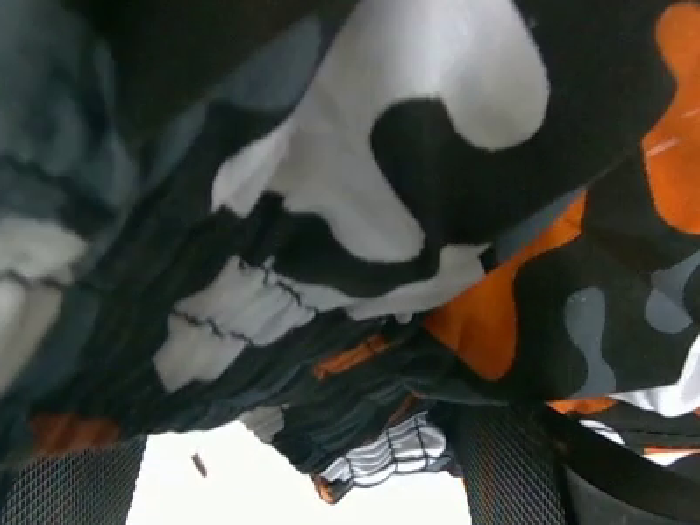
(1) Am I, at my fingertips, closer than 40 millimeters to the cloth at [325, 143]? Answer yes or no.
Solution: no
